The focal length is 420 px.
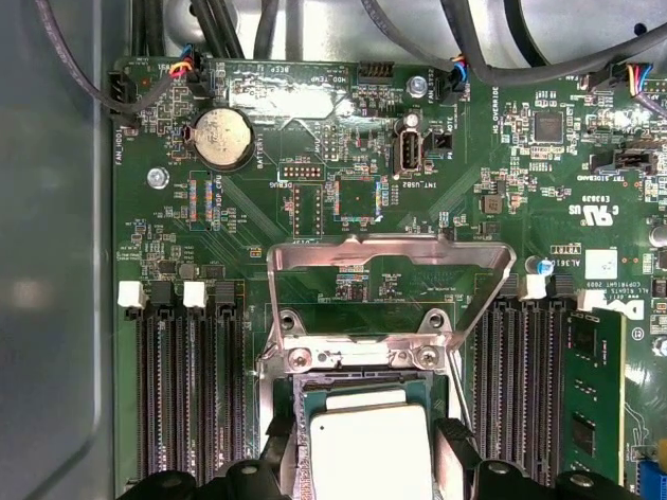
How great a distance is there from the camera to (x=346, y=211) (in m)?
0.16

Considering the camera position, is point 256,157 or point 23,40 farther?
point 256,157

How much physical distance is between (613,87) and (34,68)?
19.5 centimetres

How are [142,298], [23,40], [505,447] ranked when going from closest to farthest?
[23,40] < [142,298] < [505,447]

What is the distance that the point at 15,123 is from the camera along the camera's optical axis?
105mm

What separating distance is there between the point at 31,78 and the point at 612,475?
0.678 feet

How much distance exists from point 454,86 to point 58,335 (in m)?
0.15

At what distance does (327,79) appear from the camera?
0.508 feet

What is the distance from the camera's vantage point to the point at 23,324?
107 mm

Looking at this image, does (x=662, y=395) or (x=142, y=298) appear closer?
(x=142, y=298)

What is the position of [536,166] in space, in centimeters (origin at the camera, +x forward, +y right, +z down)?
(16.0, 7.8, -3.2)

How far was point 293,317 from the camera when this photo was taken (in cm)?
15.4

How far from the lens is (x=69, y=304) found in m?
0.13

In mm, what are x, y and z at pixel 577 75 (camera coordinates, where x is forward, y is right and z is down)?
(161, 95, -68)

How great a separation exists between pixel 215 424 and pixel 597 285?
0.15m

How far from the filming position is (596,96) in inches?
6.37

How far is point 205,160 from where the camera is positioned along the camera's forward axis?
149mm
